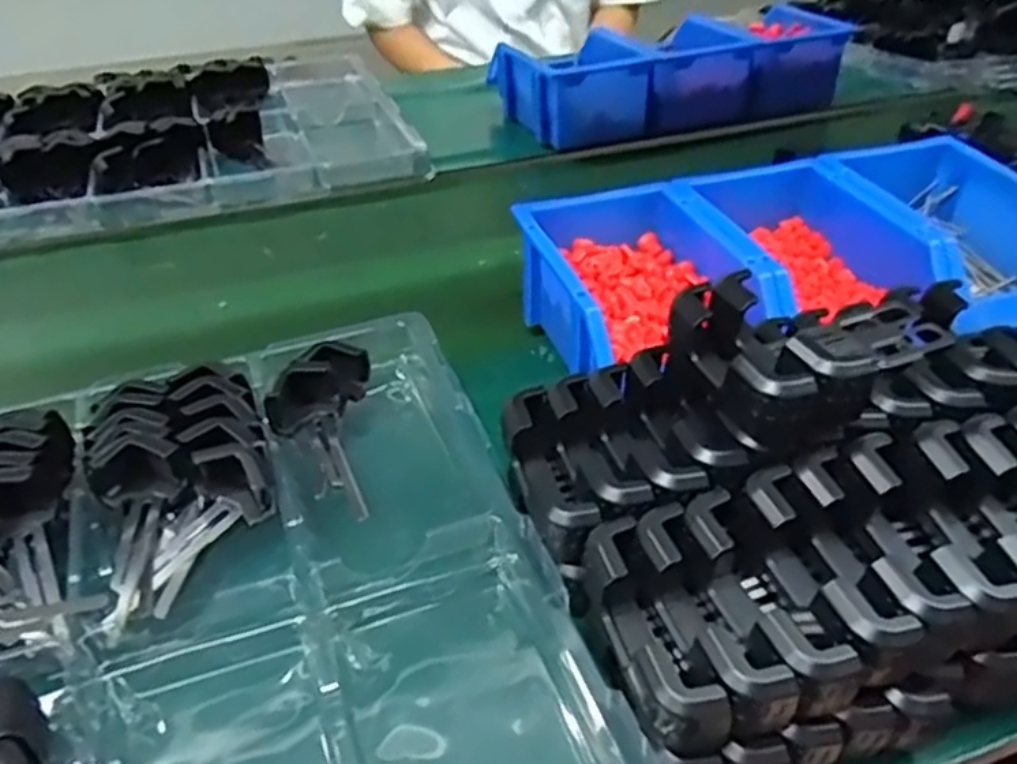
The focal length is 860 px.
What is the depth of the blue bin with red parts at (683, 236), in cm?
56.6
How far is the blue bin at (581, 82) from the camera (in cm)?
89.5
